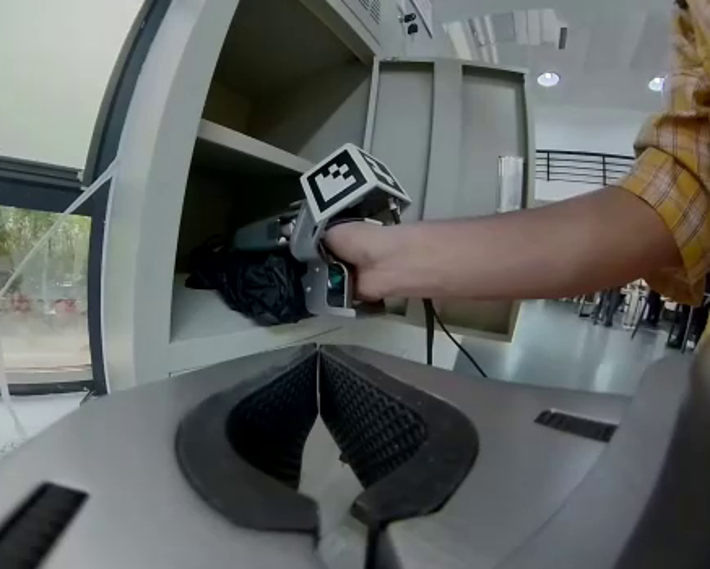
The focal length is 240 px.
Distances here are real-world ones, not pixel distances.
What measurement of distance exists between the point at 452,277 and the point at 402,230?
0.058 m

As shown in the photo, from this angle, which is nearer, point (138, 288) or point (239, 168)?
point (138, 288)

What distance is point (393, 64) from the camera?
1.001 feet

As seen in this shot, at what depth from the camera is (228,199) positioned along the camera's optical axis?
0.561 metres

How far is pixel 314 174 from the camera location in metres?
0.221

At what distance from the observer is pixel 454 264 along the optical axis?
0.198m

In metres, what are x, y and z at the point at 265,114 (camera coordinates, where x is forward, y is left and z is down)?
(0.485, 0.214, -0.418)

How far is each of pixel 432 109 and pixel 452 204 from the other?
15.1 centimetres

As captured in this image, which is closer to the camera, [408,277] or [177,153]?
[177,153]

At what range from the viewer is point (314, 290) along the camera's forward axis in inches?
9.27

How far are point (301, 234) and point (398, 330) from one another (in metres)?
0.482

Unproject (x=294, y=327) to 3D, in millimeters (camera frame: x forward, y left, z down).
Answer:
(302, 73, 55)

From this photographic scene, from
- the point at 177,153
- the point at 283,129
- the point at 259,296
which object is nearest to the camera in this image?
the point at 177,153

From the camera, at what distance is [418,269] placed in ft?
0.684

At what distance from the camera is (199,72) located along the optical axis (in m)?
0.120

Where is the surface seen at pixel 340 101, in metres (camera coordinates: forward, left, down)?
(0.370, 0.017, -0.332)

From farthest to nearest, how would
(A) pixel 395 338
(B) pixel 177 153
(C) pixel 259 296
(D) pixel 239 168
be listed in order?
(A) pixel 395 338 > (D) pixel 239 168 > (C) pixel 259 296 > (B) pixel 177 153

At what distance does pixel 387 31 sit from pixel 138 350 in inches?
23.35

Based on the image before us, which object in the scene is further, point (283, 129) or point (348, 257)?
point (283, 129)

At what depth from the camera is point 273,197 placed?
1.576ft

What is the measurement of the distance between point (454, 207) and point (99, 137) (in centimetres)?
95.8

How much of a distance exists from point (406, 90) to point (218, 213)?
52.0 centimetres

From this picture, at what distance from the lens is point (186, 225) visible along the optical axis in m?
0.489
